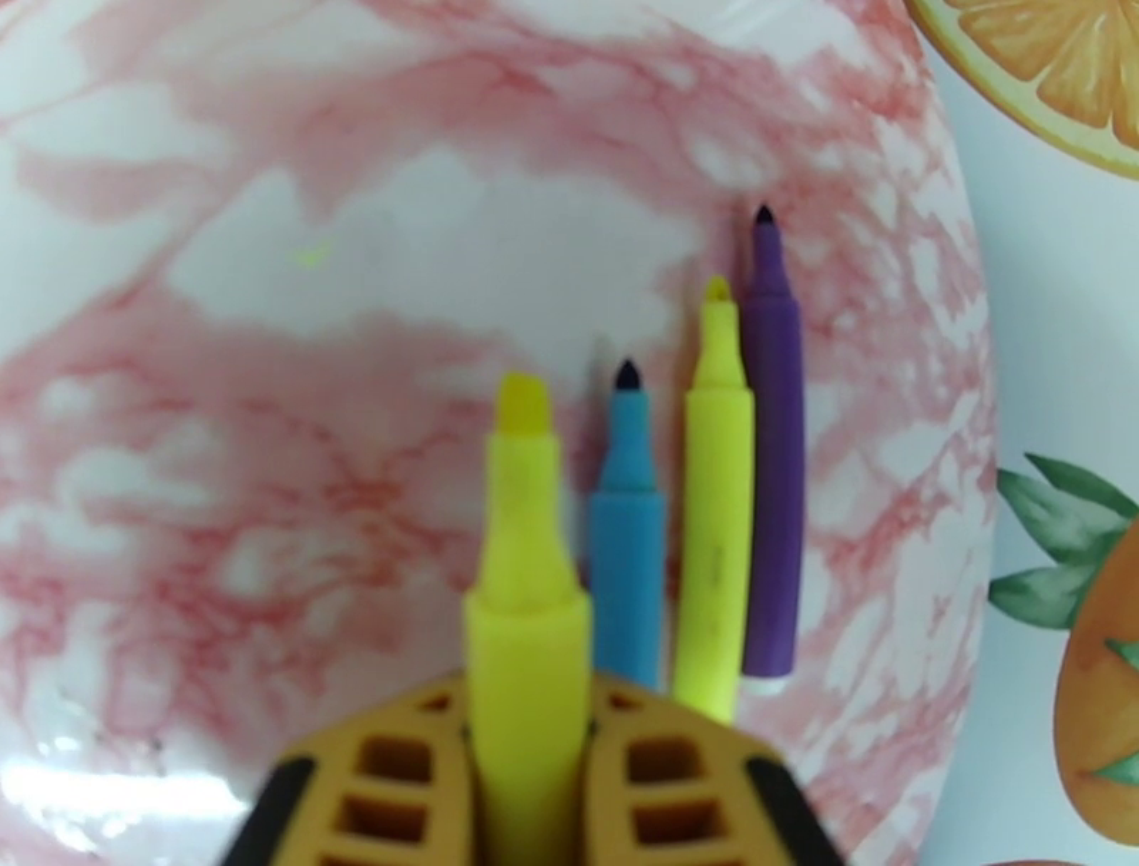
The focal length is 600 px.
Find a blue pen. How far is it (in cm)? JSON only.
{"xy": [627, 503], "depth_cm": 11.0}
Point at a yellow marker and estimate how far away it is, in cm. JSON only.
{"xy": [718, 403], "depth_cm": 12.1}
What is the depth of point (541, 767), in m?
0.060
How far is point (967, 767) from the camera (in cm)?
26.2
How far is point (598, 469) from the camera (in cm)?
12.1
